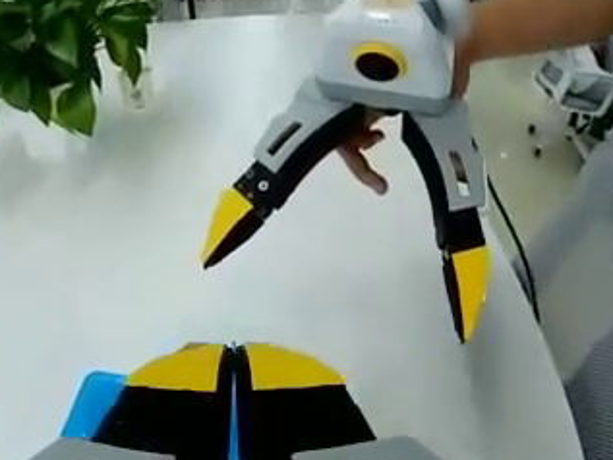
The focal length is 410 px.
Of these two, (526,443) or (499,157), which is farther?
(499,157)

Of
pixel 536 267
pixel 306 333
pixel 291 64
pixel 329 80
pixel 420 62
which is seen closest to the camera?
pixel 420 62

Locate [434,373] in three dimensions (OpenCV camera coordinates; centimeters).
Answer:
(10.8, 12.1, 31.4)

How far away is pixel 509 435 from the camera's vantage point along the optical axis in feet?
0.859

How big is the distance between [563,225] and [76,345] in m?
0.478

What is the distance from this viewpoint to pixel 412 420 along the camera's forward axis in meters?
0.281

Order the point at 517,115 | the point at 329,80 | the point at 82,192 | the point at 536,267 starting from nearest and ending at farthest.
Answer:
the point at 329,80, the point at 536,267, the point at 82,192, the point at 517,115

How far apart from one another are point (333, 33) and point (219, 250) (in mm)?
138

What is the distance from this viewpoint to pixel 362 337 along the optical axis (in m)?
0.345

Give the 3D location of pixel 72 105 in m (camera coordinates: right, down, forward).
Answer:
(-0.314, -0.163, 0.467)

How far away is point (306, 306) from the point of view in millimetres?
372

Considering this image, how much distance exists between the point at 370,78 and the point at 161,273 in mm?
294

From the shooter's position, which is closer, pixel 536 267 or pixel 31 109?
pixel 536 267

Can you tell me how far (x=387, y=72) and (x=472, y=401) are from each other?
0.842ft

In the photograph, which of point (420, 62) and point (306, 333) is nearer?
point (420, 62)

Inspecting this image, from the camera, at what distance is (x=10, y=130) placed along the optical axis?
0.658m

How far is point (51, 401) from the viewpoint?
0.870ft

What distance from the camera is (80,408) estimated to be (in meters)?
0.221

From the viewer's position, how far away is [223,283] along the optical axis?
390mm

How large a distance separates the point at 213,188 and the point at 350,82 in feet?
1.121

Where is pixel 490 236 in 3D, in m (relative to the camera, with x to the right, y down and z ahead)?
(0.216, 0.015, 0.445)

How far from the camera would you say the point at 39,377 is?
28.0 centimetres

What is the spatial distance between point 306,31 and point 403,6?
48.55 inches
